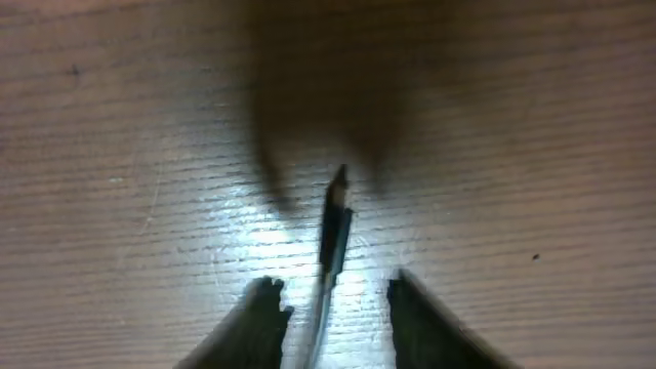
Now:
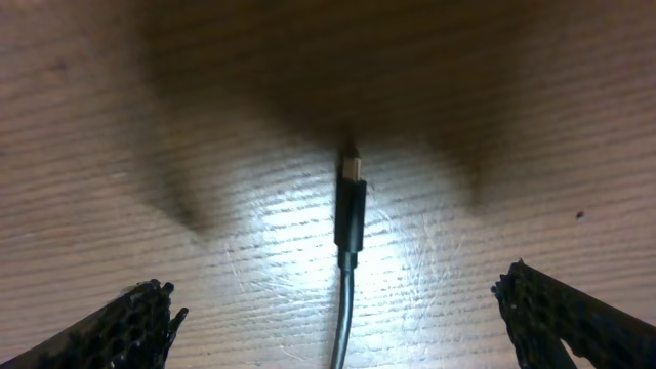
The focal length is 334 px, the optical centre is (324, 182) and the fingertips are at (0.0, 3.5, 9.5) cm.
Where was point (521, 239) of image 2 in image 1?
[483, 274]
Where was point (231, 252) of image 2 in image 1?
[215, 264]
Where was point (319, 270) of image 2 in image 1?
[297, 287]
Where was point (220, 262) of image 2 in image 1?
[204, 273]
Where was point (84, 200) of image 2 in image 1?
[76, 200]
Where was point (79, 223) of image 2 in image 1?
[67, 223]
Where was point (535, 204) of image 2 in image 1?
[498, 243]
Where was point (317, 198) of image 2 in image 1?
[304, 220]
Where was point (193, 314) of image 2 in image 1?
[169, 320]
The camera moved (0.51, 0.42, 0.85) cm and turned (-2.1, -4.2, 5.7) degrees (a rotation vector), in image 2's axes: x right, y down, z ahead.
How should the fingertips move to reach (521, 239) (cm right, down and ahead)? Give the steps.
Match in image 1: (483, 274)
Lens distortion: small
Without the rotation = (483, 274) rotated by (2.1, 4.2, -5.7) degrees = (521, 246)
Parallax in y = 246 - 239 = 7 px, too small to triangulate
Depth by eye ≈ 11.5 cm
Right of the camera = (x - centre x) · depth / focal length = (521 - 324) · 11.5 / 334 = 6.8 cm
Down from the camera = (y - centre y) · depth / focal length = (239 - 182) · 11.5 / 334 = 2.0 cm
Offset = (right, down, depth) - fingertips = (6.8, 2.0, 11.5) - (0.0, 3.5, 9.5) = (6.8, -1.5, 2.0) cm
Would closing now pinch that exact spot? no
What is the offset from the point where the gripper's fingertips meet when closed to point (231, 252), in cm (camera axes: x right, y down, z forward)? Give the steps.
Match in image 1: (215, 264)
Lens distortion: small
Without the rotation = (215, 264) rotated by (2.1, 4.2, -5.7) degrees = (250, 259)
Parallax in x = 250 - 231 = 19 px
Pixels from centre = 250 - 324 = -74 px
Depth = (focal length · move right - pixels from centre · move ahead) / parallax = (334 · 0.51 - (-74) · 0.85) / 19 = (170.34 - (-62.9)) / 19 = 233.24 / 19 = 12.3 cm
Right of the camera = (x - centre x) · depth / focal length = (231 - 324) · 12.3 / 334 = -3.4 cm
Down from the camera = (y - centre y) · depth / focal length = (252 - 182) · 12.3 / 334 = 2.6 cm
Offset = (right, down, depth) - fingertips = (-3.4, 2.6, 12.3) - (0.0, 3.5, 9.5) = (-3.4, -0.9, 2.8) cm
Would closing now pinch that exact spot? no
